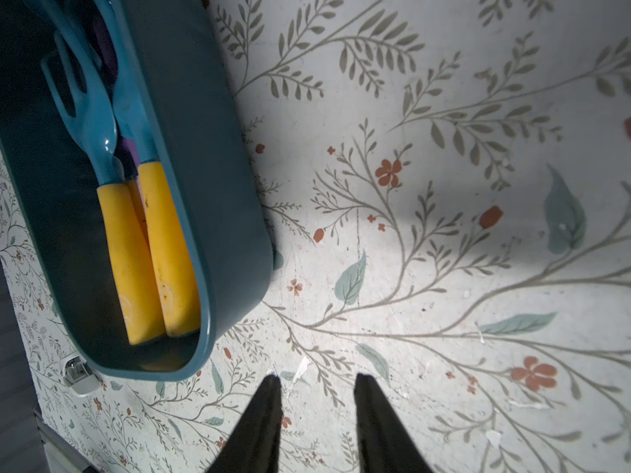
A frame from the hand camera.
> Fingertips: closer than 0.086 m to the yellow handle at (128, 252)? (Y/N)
N
